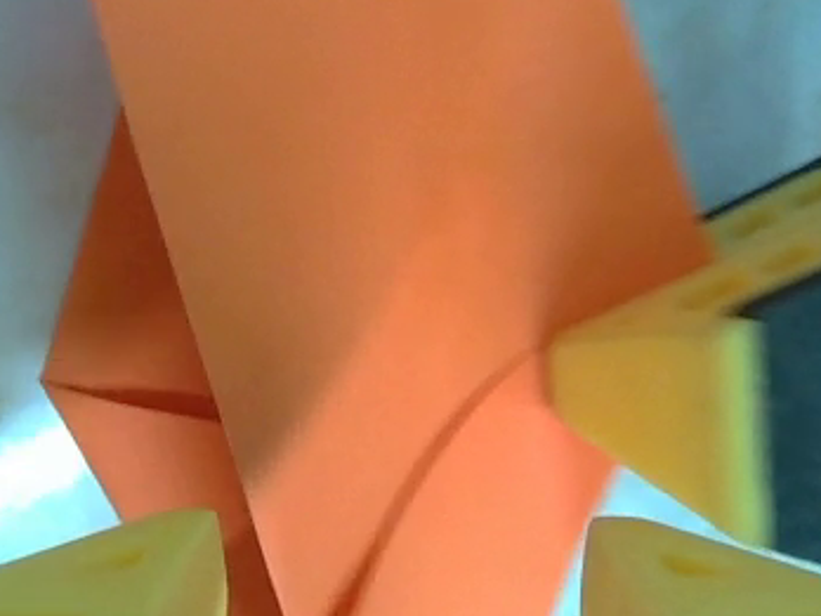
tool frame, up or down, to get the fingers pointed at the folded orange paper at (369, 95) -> up
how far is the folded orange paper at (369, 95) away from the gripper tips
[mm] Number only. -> 61
